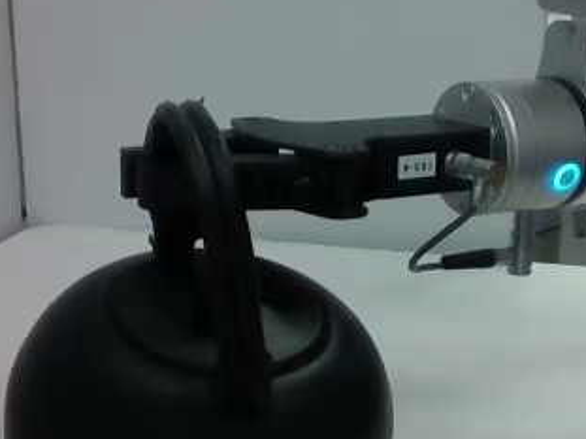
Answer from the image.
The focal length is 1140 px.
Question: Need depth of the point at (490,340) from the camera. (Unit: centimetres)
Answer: ~67.5 centimetres

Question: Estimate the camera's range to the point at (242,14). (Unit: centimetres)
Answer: ~82.5 centimetres

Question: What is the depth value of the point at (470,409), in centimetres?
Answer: ~58.4 centimetres

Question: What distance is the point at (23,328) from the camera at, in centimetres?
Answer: ~69.9 centimetres

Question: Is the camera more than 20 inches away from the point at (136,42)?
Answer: Yep

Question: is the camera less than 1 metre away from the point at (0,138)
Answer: Yep

